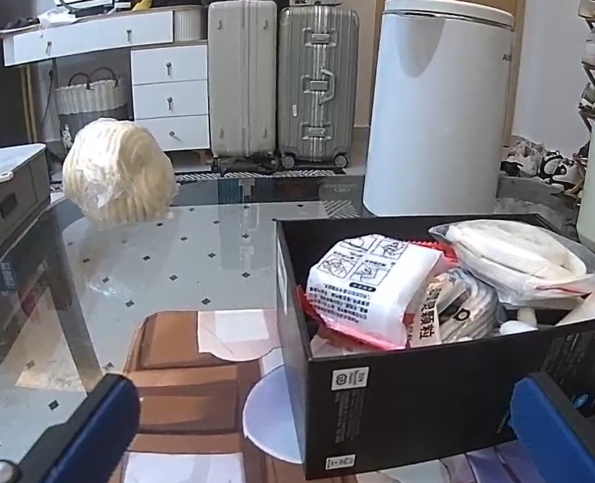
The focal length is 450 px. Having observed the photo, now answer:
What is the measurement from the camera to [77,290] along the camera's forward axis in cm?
32.2

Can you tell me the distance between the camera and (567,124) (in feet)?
6.517

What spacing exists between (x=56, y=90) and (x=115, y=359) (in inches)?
82.78

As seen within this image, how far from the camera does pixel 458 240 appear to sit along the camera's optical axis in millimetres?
233

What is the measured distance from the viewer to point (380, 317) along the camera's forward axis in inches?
6.99

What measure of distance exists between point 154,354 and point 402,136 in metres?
0.296

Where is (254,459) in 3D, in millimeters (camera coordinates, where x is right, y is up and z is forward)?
(-22, -102, 190)

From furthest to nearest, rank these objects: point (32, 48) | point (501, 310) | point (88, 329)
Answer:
point (32, 48) → point (88, 329) → point (501, 310)

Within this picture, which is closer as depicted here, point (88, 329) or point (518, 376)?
point (518, 376)

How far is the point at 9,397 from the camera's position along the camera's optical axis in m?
0.216

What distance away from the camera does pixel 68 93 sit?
1839 mm

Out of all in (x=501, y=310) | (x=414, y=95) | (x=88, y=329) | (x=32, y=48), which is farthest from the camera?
(x=32, y=48)

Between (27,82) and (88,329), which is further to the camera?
(27,82)

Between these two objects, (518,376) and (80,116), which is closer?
(518,376)

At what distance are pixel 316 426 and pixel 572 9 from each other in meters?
2.516

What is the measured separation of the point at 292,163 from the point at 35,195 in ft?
3.926

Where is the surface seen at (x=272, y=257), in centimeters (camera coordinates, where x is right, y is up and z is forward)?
(-2.1, -1.3, 37.4)

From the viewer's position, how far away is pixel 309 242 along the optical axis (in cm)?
25.2

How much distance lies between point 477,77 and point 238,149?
1.696 meters

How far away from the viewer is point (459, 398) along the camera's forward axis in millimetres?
166

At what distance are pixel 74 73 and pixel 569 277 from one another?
2.422m

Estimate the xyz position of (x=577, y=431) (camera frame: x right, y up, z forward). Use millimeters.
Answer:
(58, -40, 74)

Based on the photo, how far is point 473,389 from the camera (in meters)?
0.166
